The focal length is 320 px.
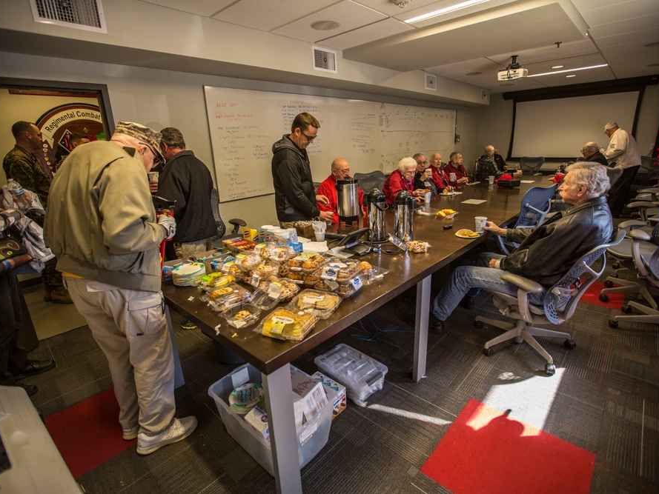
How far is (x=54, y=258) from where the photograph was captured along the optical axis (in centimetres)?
319

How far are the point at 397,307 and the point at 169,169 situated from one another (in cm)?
217

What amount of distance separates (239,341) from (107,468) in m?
1.12

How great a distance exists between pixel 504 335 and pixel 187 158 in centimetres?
265

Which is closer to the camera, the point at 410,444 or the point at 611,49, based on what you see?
the point at 410,444

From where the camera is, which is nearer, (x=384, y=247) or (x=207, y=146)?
(x=384, y=247)

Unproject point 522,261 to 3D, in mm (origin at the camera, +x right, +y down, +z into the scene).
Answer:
(1202, 88, 1984)

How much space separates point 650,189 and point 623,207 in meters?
1.64

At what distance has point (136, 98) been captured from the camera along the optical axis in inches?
118

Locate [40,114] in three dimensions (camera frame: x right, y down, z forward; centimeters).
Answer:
(-299, -138, 342)

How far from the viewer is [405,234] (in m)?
2.02

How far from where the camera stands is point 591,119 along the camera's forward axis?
7.31 meters

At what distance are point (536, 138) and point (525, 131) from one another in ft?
1.07

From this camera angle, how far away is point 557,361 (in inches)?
84.3

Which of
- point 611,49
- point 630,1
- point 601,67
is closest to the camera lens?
point 630,1

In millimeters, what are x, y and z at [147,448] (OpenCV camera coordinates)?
(-883, 979, 1590)

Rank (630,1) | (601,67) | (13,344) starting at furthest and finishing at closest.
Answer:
(601,67)
(630,1)
(13,344)

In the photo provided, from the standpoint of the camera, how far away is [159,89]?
3135 millimetres

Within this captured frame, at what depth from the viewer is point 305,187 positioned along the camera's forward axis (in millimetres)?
2646

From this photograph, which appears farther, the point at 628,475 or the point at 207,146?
the point at 207,146

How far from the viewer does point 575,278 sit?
188cm

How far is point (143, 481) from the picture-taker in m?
1.47

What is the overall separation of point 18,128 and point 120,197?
8.56 feet
